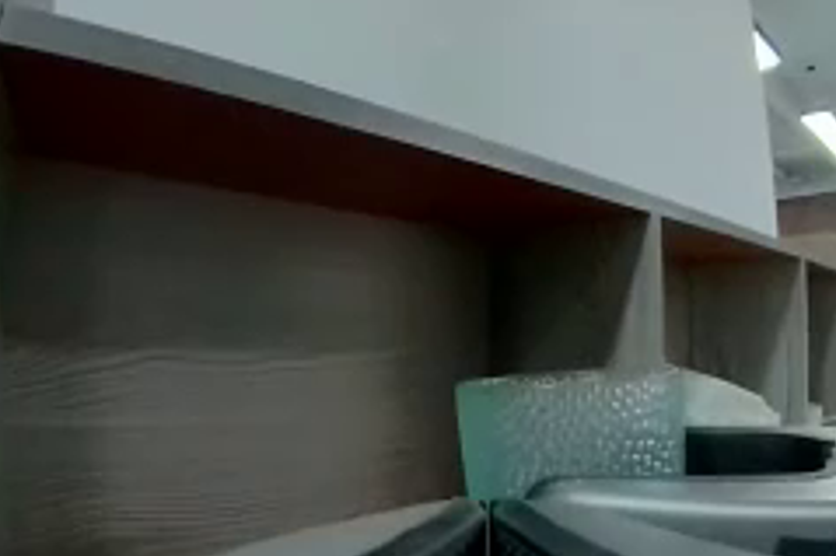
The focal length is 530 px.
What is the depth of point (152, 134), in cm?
17.6
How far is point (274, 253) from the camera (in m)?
0.280
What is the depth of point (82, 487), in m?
0.202
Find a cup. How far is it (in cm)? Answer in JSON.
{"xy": [575, 428], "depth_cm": 15.8}
